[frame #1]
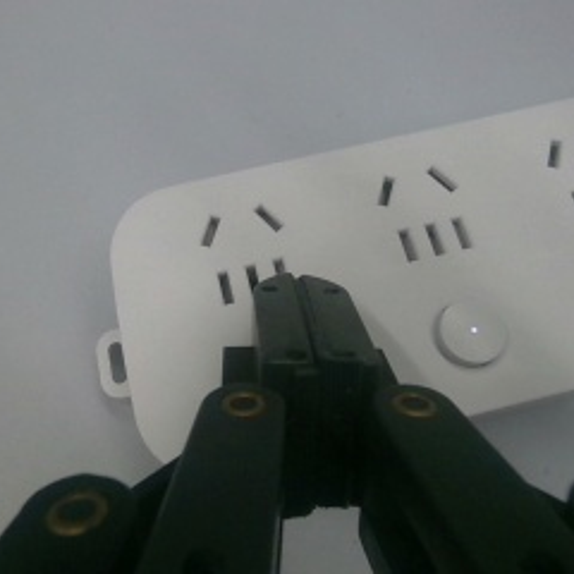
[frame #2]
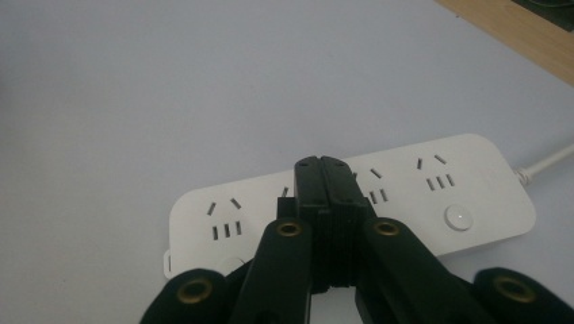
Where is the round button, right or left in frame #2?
Right
